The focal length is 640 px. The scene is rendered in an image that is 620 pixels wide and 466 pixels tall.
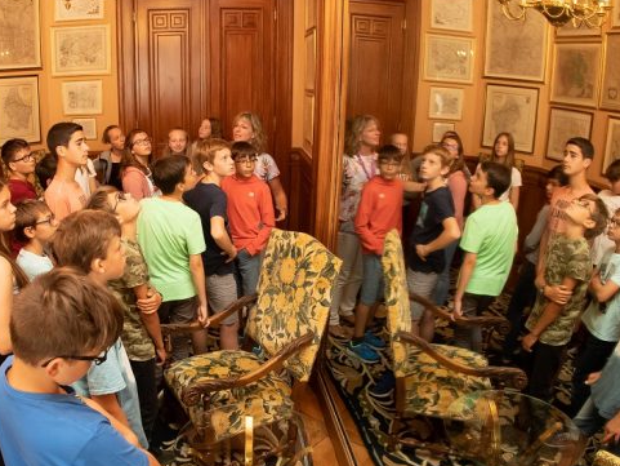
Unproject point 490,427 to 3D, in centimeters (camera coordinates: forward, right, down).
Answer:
(280, 74, 83)

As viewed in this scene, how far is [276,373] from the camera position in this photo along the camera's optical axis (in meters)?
3.15

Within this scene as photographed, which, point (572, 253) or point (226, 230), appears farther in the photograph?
point (226, 230)

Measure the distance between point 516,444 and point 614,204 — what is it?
3.89 ft

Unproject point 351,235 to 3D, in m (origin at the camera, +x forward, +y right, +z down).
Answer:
(4.78, 0.27, 0.03)

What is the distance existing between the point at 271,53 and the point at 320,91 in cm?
297

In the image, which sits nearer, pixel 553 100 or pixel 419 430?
pixel 553 100

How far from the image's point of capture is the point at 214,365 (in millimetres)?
3207

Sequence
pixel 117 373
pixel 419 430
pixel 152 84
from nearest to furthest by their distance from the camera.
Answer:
pixel 117 373 < pixel 419 430 < pixel 152 84

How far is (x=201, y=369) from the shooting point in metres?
3.18

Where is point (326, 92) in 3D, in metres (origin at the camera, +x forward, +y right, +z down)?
(3.83, 0.07, -0.82)

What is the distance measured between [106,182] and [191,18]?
216cm

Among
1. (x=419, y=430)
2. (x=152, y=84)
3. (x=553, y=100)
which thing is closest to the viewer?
(x=553, y=100)

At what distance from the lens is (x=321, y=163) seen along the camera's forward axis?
3955 millimetres

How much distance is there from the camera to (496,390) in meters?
3.23

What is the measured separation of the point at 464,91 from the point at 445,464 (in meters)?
2.14

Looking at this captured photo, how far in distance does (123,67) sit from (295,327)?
14.1ft

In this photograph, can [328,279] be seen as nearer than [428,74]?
Yes

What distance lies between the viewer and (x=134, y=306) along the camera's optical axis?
3.06 m

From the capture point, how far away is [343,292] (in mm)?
4932

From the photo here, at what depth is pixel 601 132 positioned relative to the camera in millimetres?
2636

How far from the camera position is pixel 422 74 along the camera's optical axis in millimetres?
4313

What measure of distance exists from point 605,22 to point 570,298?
152 cm
